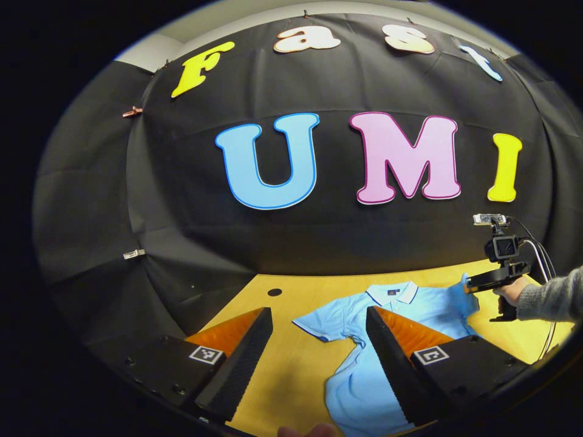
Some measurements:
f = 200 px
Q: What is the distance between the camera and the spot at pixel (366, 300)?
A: roughly 20.8 in
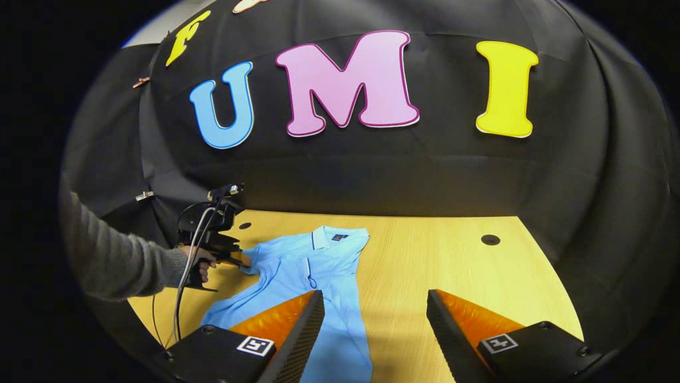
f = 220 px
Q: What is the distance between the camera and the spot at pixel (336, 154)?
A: roughly 23.1 in
